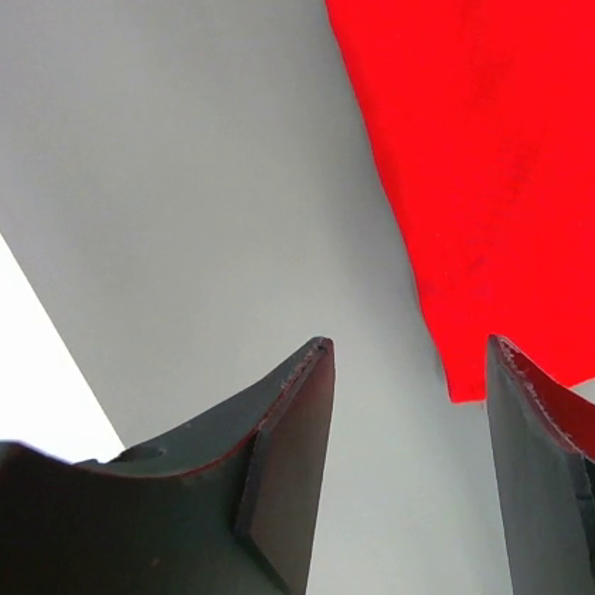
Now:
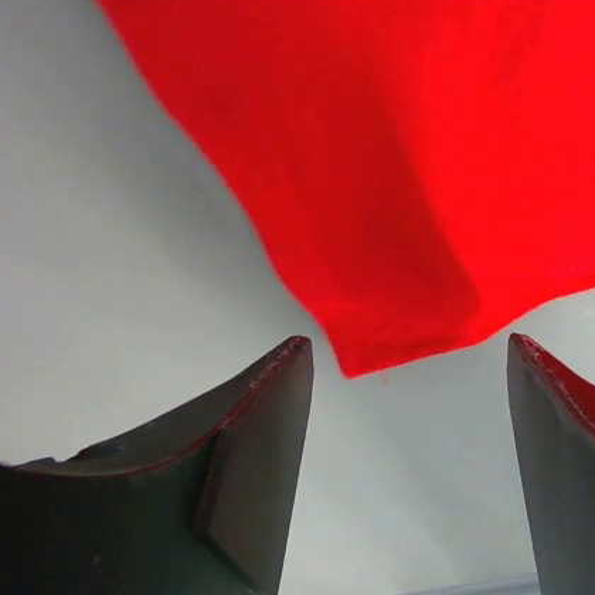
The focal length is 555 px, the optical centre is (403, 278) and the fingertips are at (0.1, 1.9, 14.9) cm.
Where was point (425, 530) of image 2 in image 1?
[475, 578]
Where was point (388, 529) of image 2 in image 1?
[443, 570]
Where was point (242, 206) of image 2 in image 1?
[406, 248]
